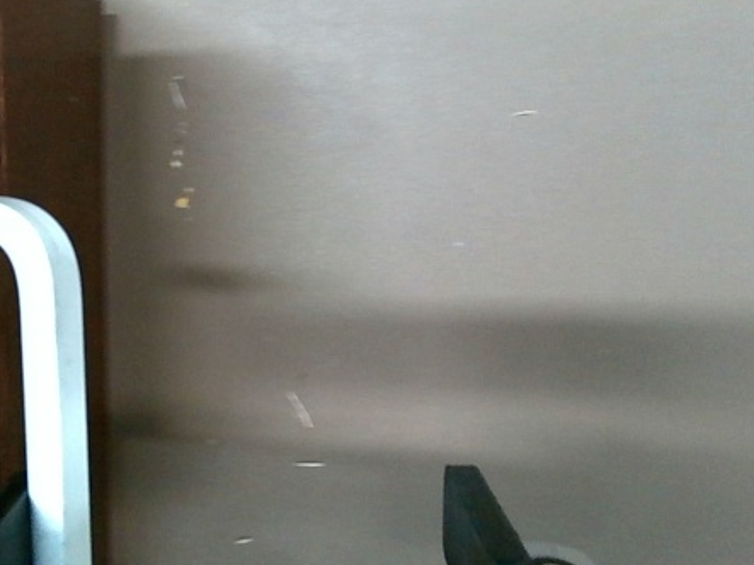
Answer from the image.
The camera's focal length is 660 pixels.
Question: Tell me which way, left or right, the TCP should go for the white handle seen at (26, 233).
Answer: left

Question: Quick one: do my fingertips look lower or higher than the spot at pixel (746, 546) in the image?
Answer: higher

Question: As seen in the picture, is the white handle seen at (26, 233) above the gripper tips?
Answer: yes

